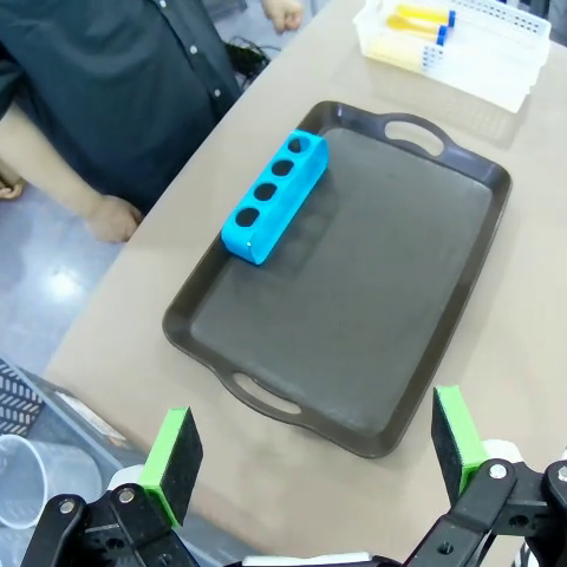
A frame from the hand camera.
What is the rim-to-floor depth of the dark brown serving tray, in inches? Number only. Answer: 1.0
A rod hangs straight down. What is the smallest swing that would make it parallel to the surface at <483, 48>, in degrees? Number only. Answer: 86
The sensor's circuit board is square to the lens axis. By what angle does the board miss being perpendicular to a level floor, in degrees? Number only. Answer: 66
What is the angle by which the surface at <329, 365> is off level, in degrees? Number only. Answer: 1
